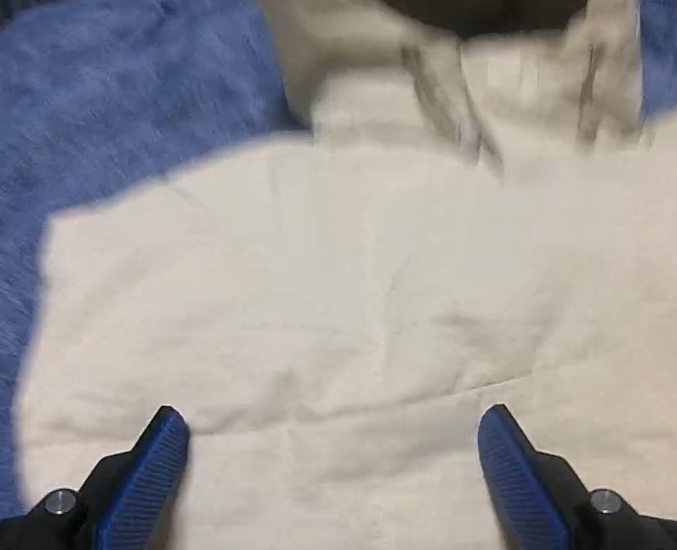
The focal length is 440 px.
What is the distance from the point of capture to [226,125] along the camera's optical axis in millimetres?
318

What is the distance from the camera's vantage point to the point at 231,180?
23.1cm

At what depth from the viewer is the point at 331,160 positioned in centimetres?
22.7

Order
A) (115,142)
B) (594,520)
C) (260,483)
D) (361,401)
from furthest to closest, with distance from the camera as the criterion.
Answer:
(115,142) > (361,401) > (260,483) > (594,520)

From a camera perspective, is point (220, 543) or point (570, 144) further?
point (570, 144)

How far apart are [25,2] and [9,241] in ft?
7.19

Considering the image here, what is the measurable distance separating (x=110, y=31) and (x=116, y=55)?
9.0 centimetres

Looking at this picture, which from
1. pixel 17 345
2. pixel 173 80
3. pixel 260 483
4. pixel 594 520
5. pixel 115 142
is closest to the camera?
pixel 594 520

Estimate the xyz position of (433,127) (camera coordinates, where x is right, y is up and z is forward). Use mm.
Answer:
(55, 86, 240)

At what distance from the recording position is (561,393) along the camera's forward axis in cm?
15.1

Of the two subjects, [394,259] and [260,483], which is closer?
[260,483]

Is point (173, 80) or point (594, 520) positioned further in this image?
point (173, 80)

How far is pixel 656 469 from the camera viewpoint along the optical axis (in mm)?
124

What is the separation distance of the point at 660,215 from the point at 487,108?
0.12 metres

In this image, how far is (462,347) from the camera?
0.16 m

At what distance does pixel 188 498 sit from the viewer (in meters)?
0.12

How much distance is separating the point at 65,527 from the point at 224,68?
1.273ft

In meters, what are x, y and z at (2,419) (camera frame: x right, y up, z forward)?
(-0.168, -0.069, 0.160)

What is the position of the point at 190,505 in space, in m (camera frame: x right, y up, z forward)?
(-0.047, -0.073, 0.119)

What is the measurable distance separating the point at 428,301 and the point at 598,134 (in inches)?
7.31

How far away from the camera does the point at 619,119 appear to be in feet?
0.82

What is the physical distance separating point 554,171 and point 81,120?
0.36 metres

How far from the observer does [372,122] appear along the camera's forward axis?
0.25m
